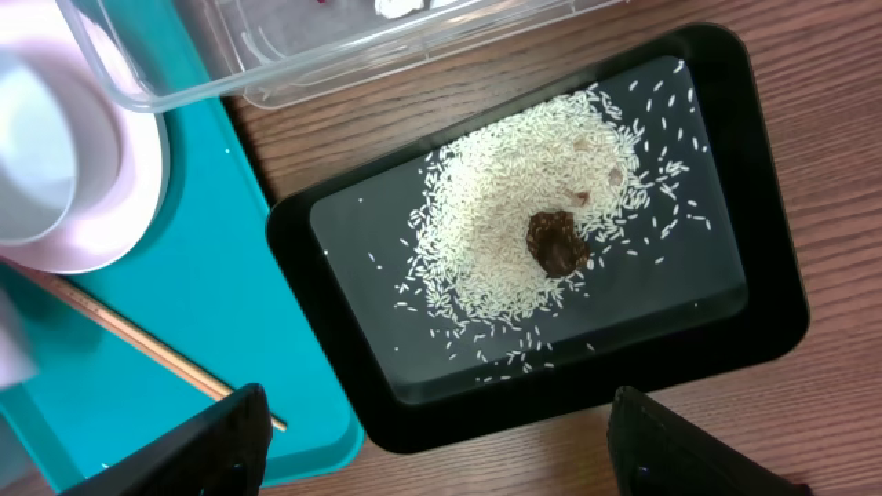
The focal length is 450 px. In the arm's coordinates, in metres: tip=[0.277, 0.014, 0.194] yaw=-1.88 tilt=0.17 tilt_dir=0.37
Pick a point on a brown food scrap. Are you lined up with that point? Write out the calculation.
Brown food scrap: pixel (556, 245)
Going straight down, the gripper lands at: (473, 210)
Error right in the image: about 0.053 m
Error up in the image: about -0.020 m
Image right, in the arm's axes = (cos(yaw), sin(yaw)) = (cos(-1.88), sin(-1.88)) = (-0.304, -0.953)
Image up, in the arm's axes = (-sin(yaw), cos(yaw)) = (0.953, -0.304)
Move = error right * image right + error up * image up = 0.053 * (-0.304, -0.953) + (-0.020) * (0.953, -0.304) = (-0.035, -0.044) m
New position = tip + move = (0.277, 0.014) + (-0.035, -0.044) = (0.242, -0.030) m
Length of the move = sqrt((-0.035)^2 + (-0.044)^2) = 0.056 m
Lined up (within 0.02 m)? 0.056 >= 0.02, so no
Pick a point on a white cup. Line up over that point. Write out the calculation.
White cup: pixel (57, 171)
Going straight down, the gripper lands at: (473, 210)
Error right in the image: about -0.293 m
Error up in the image: about 0.020 m
Image right, in the arm's axes = (cos(yaw), sin(yaw)) = (cos(-1.88), sin(-1.88)) = (-0.304, -0.953)
Image up, in the arm's axes = (-sin(yaw), cos(yaw)) = (0.953, -0.304)
Move = error right * image right + error up * image up = -0.293 * (-0.304, -0.953) + 0.020 * (0.953, -0.304) = (0.108, 0.273) m
New position = tip + move = (0.277, 0.014) + (0.108, 0.273) = (0.385, 0.287) m
Length of the move = sqrt(0.108^2 + 0.273^2) = 0.294 m
Already lined up (within 0.02 m)? 0.294 >= 0.02, so no
